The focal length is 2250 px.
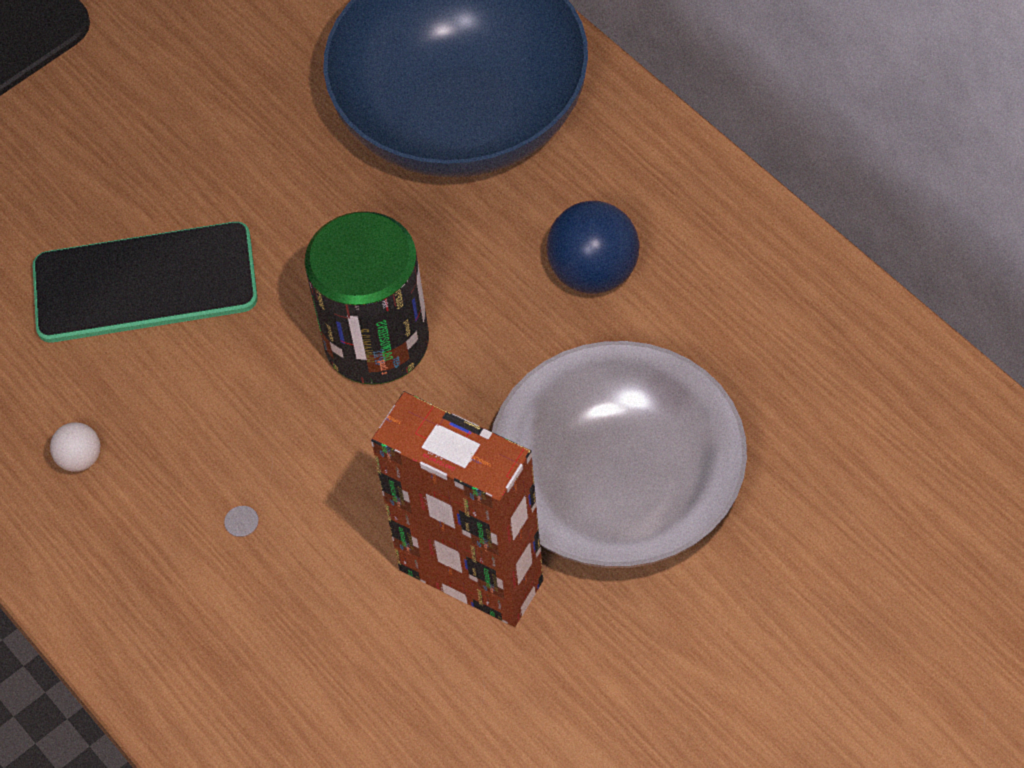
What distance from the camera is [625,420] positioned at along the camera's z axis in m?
1.53

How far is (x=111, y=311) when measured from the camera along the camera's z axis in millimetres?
1594

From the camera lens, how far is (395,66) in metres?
1.69

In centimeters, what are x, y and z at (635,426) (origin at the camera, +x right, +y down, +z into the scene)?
(8.4, 2.9, 152.8)

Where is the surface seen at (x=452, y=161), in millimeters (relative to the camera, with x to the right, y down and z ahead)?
(-42, -156, 1577)

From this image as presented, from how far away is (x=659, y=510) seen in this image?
1.49 metres

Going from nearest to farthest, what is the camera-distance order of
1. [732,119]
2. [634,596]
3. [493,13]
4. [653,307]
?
[634,596] < [653,307] < [493,13] < [732,119]

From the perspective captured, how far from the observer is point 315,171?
5.439ft

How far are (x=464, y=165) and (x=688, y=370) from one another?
22.1 centimetres

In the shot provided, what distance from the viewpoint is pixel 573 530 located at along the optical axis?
148.7cm

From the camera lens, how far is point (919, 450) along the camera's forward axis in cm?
151.2

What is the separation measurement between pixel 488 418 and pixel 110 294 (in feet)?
0.95

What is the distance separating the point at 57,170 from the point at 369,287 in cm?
33.0

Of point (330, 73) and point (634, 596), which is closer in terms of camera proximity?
point (634, 596)

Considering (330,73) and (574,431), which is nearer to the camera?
(574,431)

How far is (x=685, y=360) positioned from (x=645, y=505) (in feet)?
0.33

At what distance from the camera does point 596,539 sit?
4.867ft

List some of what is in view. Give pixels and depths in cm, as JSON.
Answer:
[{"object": "can", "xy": [368, 297], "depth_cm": 146.8}, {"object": "phone", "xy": [144, 281], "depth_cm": 160.6}]
